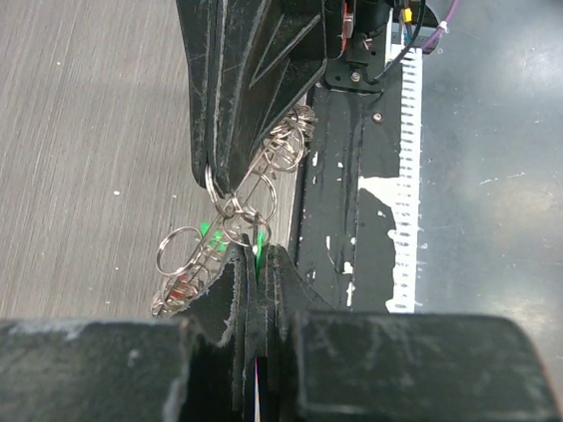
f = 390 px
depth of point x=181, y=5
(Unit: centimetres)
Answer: That's 12.8 centimetres.
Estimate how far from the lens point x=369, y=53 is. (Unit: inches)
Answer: Approximately 18.3 inches.
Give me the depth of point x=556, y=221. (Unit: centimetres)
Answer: About 44.9 centimetres.
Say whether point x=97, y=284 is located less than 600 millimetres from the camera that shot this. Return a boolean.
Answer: True
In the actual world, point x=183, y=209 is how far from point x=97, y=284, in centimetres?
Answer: Roughly 11.6 centimetres.
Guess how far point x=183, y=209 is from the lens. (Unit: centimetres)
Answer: I'd say 41.7 centimetres.
